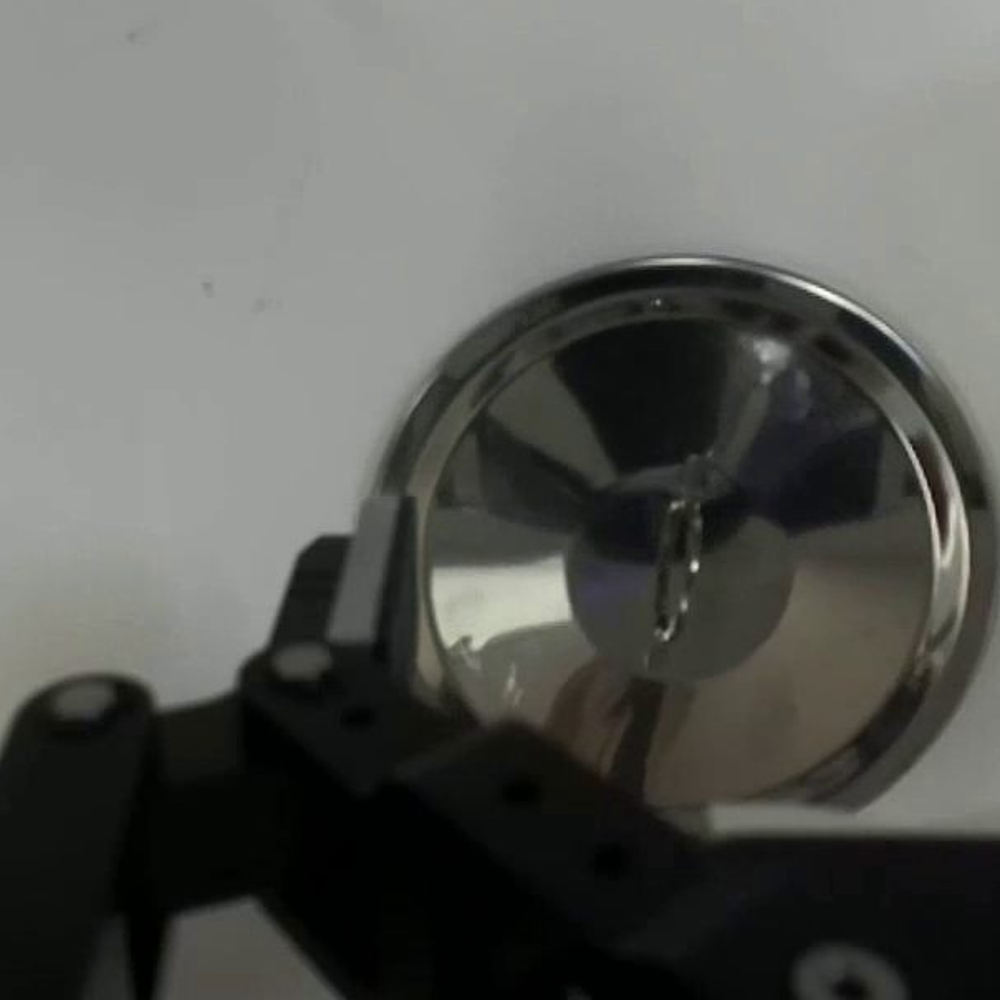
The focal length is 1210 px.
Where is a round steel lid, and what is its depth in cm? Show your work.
Pixel: (681, 459)
Endpoints: (428, 388), (972, 665)
Span in the image = sqrt((972 - 428)^2 + (665 - 388)^2) = 610 px
Real span ≈ 10.0 cm
Depth = focal length * real span / span in the image = 1210 * 10.0 / 610 = 19.8 cm
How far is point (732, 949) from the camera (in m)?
0.074
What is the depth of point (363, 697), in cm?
11.2
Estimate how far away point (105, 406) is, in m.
0.198
